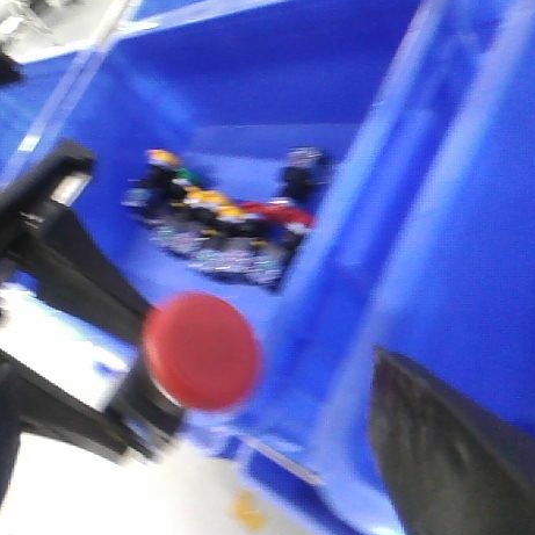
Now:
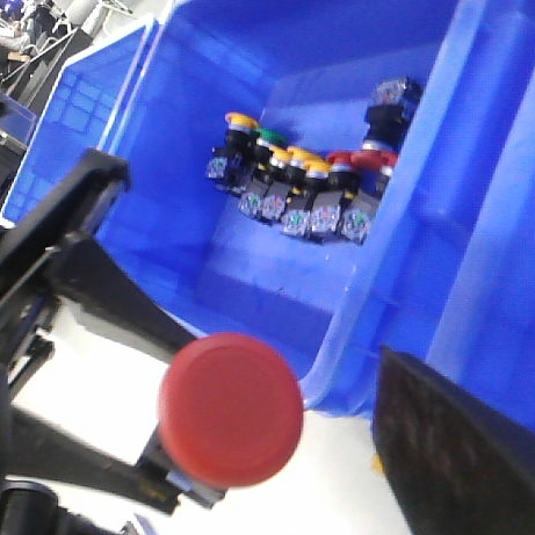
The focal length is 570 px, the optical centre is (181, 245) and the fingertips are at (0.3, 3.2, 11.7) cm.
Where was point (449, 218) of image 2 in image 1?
[357, 271]
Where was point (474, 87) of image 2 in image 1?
[387, 162]
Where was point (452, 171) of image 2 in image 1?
[362, 231]
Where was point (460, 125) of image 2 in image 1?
[374, 192]
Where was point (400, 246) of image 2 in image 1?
[315, 289]
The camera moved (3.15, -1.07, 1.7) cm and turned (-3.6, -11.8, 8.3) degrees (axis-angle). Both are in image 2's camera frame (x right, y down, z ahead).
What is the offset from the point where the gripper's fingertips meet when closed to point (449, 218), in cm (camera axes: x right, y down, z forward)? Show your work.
Match in image 1: (357, 271)
Lens distortion: small
Without the rotation = (357, 271) rotated by (3.6, 11.8, -8.3) degrees = (496, 199)
Shift in x = 496 - 449 = 47 px
Pixels from centre = 496 - 181 = 315 px
Depth = (focal length * move right - pixels from centre * move ahead) / shift = (570 * 3.15 - 315 * 1.7) / 47 = (1795.5 - 535.5) / 47 = 1260 / 47 = 26.8 cm
Right of the camera = (x - centre x) * depth / focal length = (449 - 181) * 26.8 / 570 = 12.6 cm
Down from the camera = (y - centre y) * depth / focal length = (218 - 245) * 26.8 / 570 = -1.3 cm
From the fingertips = (right, down, depth) - fingertips = (12.6, -1.3, 26.8) - (0.3, 3.2, 11.7) = (12.3, -4.5, 15.1) cm
Would closing now pinch that exact spot? no
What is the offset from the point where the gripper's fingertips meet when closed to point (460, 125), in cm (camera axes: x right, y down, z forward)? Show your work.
Match in image 1: (374, 192)
Lens distortion: small
Without the rotation = (374, 192) rotated by (3.6, 11.8, -8.3) degrees = (505, 109)
Shift in x = 505 - 460 = 45 px
Pixels from centre = 505 - 181 = 324 px
Depth = (focal length * move right - pixels from centre * move ahead) / shift = (570 * 3.15 - 324 * 1.7) / 45 = (1795.5 - 550.8) / 45 = 1244.7 / 45 = 27.7 cm
Right of the camera = (x - centre x) * depth / focal length = (460 - 181) * 27.7 / 570 = 13.6 cm
Down from the camera = (y - centre y) * depth / focal length = (125 - 245) * 27.7 / 570 = -5.8 cm
From the fingertips = (right, down, depth) - fingertips = (13.6, -5.8, 27.7) - (0.3, 3.2, 11.7) = (13.3, -9.0, 16.0) cm
Would closing now pinch that exact spot? no
